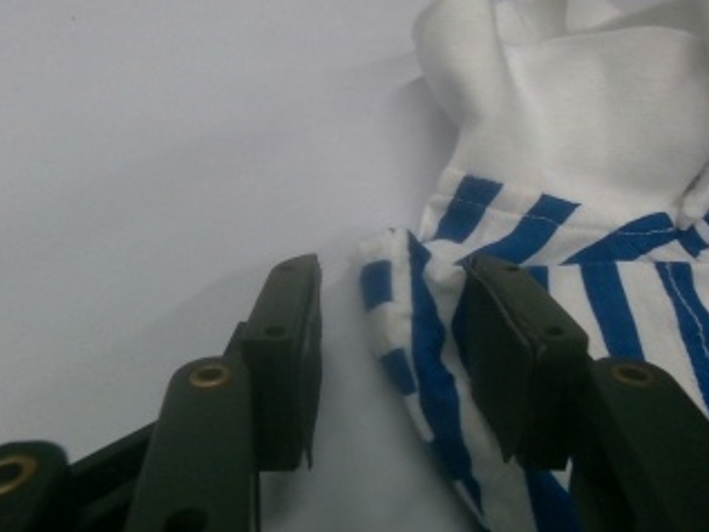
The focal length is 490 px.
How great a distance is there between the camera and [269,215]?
126 millimetres

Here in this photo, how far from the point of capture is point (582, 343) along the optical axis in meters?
0.071

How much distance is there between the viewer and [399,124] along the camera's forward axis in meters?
0.154

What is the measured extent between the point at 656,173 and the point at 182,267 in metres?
0.128

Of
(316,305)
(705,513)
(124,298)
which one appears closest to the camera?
(705,513)

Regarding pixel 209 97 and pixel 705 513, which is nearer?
pixel 705 513

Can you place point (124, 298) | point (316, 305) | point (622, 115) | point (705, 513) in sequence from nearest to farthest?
point (705, 513)
point (316, 305)
point (124, 298)
point (622, 115)

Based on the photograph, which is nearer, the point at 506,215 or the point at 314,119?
the point at 506,215

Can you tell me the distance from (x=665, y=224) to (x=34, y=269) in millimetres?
152

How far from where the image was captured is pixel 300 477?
95 mm

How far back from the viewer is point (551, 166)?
12.8cm

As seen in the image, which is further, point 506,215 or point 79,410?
point 506,215

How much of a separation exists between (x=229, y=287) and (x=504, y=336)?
0.210 ft

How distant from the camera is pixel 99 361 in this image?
0.099 meters

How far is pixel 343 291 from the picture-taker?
0.102 metres

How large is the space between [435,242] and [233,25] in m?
0.113

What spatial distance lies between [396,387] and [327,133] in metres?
0.084

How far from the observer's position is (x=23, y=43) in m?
0.145

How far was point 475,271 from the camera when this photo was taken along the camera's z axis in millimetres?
93

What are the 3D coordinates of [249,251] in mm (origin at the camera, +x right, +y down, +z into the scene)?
(-26, -4, 119)

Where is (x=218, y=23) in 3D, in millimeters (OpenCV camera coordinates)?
(-47, -84, 166)

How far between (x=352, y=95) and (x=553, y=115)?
2.44 inches

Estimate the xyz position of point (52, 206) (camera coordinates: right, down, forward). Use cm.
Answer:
(-7.4, -1.4, 11.7)
